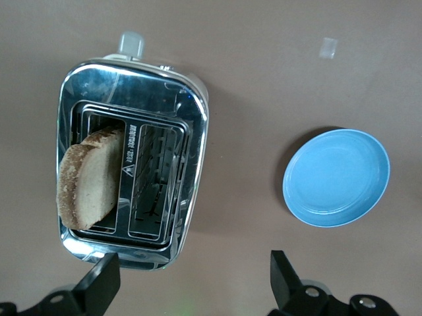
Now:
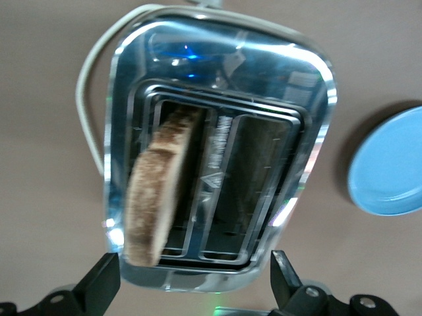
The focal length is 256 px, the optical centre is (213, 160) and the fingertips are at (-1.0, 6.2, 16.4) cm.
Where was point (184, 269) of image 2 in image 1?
[115, 245]
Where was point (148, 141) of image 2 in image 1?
[83, 141]
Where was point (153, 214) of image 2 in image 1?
[74, 183]
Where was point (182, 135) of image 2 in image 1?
[106, 137]
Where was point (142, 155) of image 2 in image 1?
[71, 146]
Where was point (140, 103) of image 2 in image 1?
[78, 116]
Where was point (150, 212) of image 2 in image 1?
[71, 181]
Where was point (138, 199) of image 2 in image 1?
[64, 172]
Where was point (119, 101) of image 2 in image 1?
[64, 114]
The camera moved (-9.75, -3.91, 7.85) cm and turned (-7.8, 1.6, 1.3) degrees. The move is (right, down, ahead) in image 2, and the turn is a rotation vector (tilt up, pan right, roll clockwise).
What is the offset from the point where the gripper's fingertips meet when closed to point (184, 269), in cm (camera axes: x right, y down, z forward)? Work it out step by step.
Match in image 1: (115, 245)
Lens distortion: small
Corrected for the turn = (115, 245) rotated by (7.8, -1.6, -1.3) degrees = (112, 211)
Disparity in x = 112 - 184 = -72 px
Pixels from centre = 112 - 213 = -101 px
Depth = (focal length × move right - pixels from centre × move ahead) / disparity = (256 × (-9.75) - (-101) × 7.85) / (-72) = (-2496 - (-792.85)) / (-72) = -1703.15 / (-72) = 23.7 cm
Right of the camera = (x - centre x) × depth / focal length = (184 - 213) × 23.7 / 256 = -2.7 cm
Down from the camera = (y - centre y) × depth / focal length = (269 - 160) × 23.7 / 256 = 10.1 cm
Offset = (right, down, depth) - fingertips = (-2.7, 10.1, 23.7) - (-1.0, 6.2, 16.4) = (-1.7, 3.9, 7.3) cm
If I closed now, would that point be between the fingertips? no
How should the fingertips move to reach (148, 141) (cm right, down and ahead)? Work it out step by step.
Match in image 1: (83, 141)
Lens distortion: small
Corrected for the turn = (83, 141) rotated by (7.8, -1.6, -1.3) degrees = (70, 108)
Disparity in x = 70 - 148 = -78 px
Pixels from centre = 70 - 213 = -143 px
Depth = (focal length × move right - pixels from centre × move ahead) / disparity = (256 × (-9.75) - (-143) × 7.85) / (-78) = (-2496 - (-1122.55)) / (-78) = -1373.45 / (-78) = 17.6 cm
Right of the camera = (x - centre x) × depth / focal length = (148 - 213) × 17.6 / 256 = -4.5 cm
Down from the camera = (y - centre y) × depth / focal length = (141 - 160) × 17.6 / 256 = -1.3 cm
Offset = (right, down, depth) - fingertips = (-4.5, -1.3, 17.6) - (-1.0, 6.2, 16.4) = (-3.5, -7.5, 1.2) cm
If I closed now, would that point be between the fingertips? no
